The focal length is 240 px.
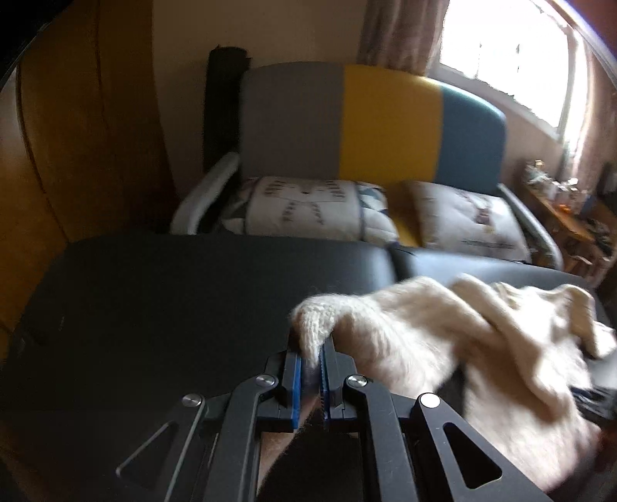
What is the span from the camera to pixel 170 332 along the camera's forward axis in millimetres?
298

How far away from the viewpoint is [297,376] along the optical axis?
3.47 inches

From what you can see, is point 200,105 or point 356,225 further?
point 200,105

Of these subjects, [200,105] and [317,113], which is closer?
[317,113]

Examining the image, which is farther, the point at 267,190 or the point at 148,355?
the point at 267,190

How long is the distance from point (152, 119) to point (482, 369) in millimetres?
1496

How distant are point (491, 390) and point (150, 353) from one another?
45.9cm

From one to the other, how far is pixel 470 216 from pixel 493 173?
34.9 centimetres

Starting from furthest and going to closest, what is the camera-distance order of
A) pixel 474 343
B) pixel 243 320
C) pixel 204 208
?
pixel 204 208
pixel 243 320
pixel 474 343

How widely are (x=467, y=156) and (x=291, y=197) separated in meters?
0.739

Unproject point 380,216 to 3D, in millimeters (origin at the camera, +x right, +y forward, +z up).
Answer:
(218, 669, 158)

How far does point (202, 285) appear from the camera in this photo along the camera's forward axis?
1.181 feet

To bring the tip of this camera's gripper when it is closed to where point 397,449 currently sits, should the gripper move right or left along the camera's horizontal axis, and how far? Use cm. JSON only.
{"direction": "right", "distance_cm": 2.4}

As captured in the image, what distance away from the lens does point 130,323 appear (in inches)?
11.83

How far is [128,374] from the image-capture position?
0.793 feet

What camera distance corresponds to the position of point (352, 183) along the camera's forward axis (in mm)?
774

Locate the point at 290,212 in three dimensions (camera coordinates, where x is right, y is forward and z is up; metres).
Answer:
(-0.047, 0.643, 0.156)

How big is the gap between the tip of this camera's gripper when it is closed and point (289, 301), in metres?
0.214

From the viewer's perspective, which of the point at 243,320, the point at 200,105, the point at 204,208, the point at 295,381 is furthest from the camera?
the point at 200,105

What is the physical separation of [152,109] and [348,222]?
1160 mm

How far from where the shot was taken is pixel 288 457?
194 mm

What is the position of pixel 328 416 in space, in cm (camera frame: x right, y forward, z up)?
(0.7, 7.0, -5.0)

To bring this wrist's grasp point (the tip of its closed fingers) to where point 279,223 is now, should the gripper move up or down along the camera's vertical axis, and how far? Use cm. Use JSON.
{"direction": "up", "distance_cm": 15.9}

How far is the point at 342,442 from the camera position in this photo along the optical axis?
0.206 m

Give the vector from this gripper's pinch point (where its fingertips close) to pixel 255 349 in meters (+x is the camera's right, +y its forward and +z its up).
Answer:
(-0.067, 0.160, -0.069)

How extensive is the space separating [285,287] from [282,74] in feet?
2.567

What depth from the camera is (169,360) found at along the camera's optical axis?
0.267 meters
